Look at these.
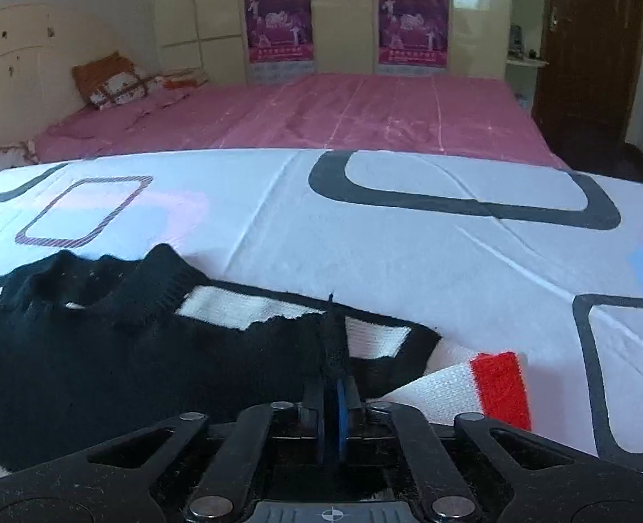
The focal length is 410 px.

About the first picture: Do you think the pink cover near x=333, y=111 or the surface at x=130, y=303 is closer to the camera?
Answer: surface at x=130, y=303
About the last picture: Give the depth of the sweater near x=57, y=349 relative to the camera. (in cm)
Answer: 18
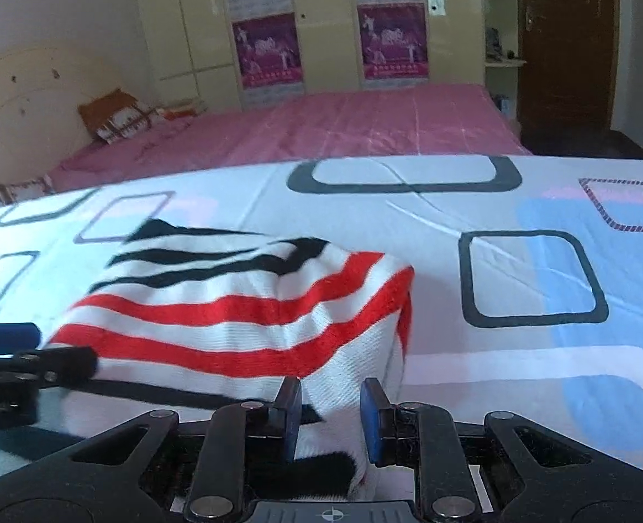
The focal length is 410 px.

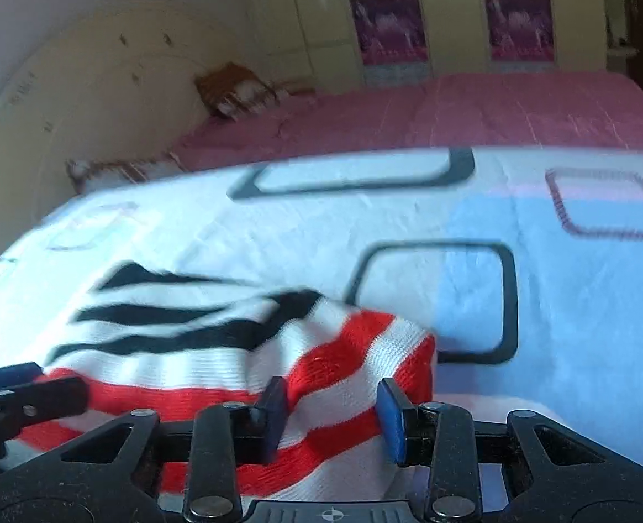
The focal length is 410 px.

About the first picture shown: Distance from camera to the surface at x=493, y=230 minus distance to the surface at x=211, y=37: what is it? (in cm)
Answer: -188
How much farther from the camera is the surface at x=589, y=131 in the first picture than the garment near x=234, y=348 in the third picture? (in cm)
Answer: 228
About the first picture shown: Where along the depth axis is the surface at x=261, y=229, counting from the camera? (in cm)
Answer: 27
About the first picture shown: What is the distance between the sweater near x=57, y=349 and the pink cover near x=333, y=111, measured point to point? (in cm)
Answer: 117
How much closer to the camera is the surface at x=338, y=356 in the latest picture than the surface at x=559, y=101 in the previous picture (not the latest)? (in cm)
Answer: 234
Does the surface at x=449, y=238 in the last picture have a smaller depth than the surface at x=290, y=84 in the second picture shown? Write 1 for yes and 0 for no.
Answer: 1
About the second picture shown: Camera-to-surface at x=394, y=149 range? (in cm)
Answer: 113
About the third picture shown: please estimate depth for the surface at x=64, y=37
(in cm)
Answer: 96
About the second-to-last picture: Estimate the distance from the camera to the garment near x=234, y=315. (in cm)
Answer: 22
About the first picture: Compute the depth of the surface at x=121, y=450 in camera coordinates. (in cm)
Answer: 7
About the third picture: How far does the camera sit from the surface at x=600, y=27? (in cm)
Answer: 167
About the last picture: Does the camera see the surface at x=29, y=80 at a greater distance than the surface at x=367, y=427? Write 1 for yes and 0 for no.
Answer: 1
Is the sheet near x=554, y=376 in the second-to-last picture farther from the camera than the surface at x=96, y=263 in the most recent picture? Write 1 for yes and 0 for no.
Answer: 0
